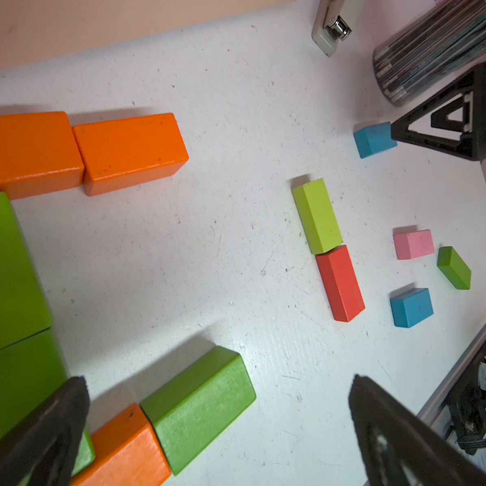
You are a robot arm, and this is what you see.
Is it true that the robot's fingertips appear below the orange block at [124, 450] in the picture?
No.
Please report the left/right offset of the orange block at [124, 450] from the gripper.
Lining my fingers up with the orange block at [124, 450] takes a sideways move of 4.2 cm to the left.
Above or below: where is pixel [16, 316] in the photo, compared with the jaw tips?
Pixel [16, 316] appears above the jaw tips in the photo.
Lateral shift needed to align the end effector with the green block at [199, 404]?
Compared with the fingertips, the green block at [199, 404] sits off to the side by 0.9 cm to the left.
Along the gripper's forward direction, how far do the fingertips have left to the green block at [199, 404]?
In the pointing direction, the distance still to close between the jaws and the green block at [199, 404] is 3.1 cm.
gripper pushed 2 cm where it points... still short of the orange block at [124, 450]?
no
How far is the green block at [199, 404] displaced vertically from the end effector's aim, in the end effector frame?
To line the gripper up with the green block at [199, 404] in its own frame, it must move 5.3 cm down.
